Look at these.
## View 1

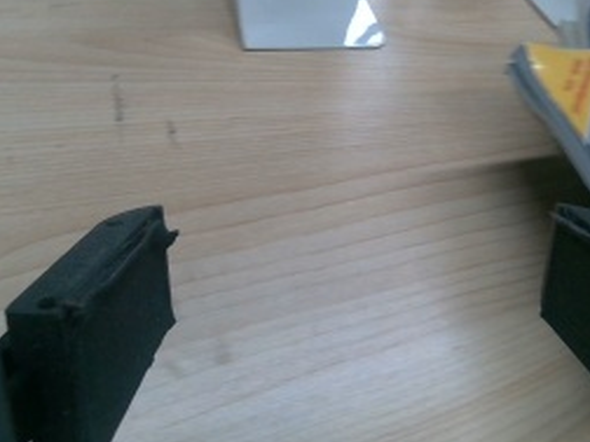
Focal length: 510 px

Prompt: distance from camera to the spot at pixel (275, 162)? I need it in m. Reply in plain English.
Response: 0.221 m or so.

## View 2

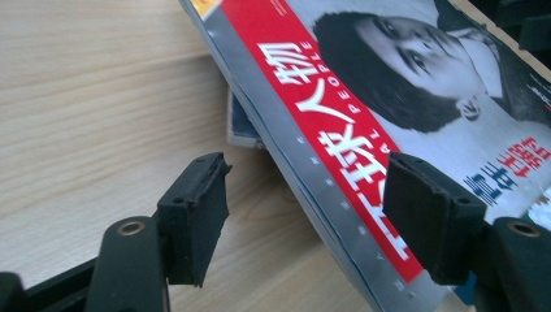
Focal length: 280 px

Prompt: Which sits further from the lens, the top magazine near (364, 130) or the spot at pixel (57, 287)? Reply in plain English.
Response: It would be the top magazine near (364, 130).

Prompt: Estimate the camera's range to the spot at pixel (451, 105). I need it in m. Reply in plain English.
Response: That's 0.179 m.

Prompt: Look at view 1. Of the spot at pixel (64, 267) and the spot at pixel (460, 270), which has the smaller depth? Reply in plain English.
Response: The spot at pixel (64, 267) sits closer.

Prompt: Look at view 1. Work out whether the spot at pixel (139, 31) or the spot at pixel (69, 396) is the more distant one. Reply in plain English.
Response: The spot at pixel (139, 31), by depth.

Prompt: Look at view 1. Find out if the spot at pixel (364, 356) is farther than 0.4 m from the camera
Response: No.

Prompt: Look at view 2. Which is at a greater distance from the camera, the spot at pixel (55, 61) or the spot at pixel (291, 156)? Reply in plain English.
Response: The spot at pixel (55, 61) is the more distant one.

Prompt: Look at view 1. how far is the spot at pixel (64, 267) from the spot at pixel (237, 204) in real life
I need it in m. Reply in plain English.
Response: Somewhere around 0.133 m.

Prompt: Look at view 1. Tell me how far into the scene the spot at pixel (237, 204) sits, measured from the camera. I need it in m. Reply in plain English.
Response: It's roughly 0.205 m from the lens.

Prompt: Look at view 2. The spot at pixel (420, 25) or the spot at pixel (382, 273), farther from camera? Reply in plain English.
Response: I think the spot at pixel (420, 25).

